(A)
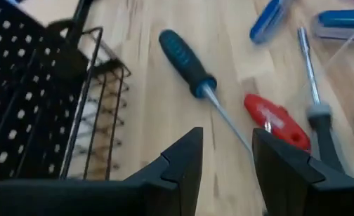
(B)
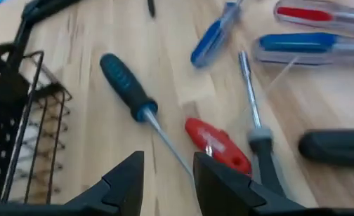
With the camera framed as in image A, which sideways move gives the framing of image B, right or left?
right
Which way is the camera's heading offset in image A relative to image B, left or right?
left
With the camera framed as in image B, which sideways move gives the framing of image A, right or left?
left
